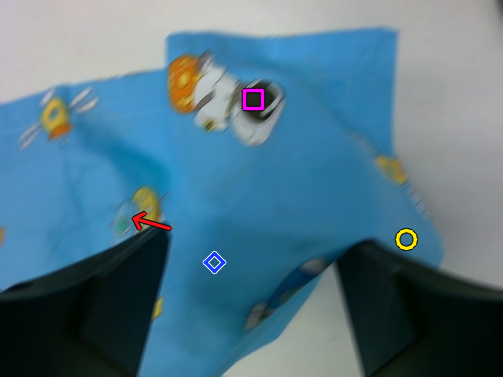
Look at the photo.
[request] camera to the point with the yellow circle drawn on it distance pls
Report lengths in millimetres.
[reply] Approx. 129 millimetres
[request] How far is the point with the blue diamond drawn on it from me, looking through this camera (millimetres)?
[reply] Approx. 142 millimetres
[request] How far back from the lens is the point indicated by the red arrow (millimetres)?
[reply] Approx. 221 millimetres
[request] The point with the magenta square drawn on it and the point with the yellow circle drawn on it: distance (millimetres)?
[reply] Approx. 94 millimetres
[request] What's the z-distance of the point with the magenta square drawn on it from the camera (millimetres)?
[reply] Approx. 153 millimetres
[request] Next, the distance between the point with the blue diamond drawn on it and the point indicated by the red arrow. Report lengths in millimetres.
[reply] Approx. 104 millimetres
